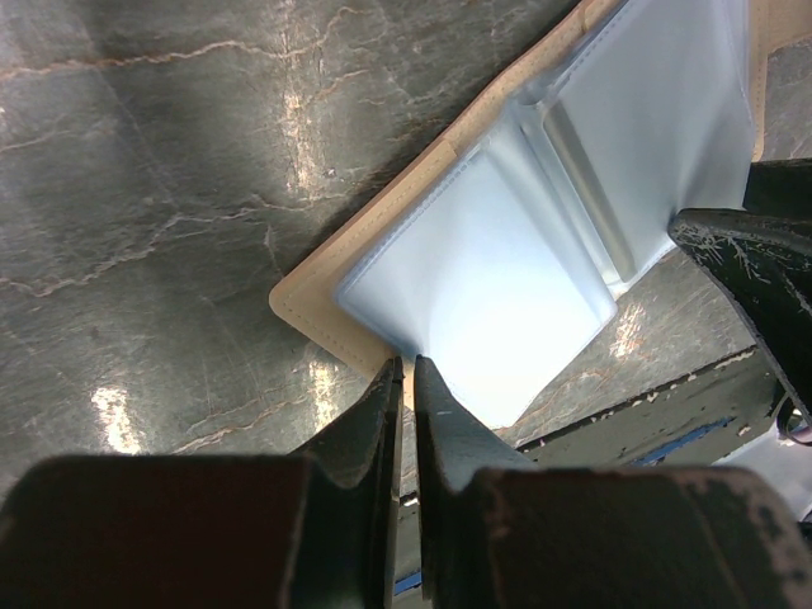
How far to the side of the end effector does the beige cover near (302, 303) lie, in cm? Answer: About 2.6 cm left, I think.
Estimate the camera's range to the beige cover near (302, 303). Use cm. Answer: 12.4 cm or so.
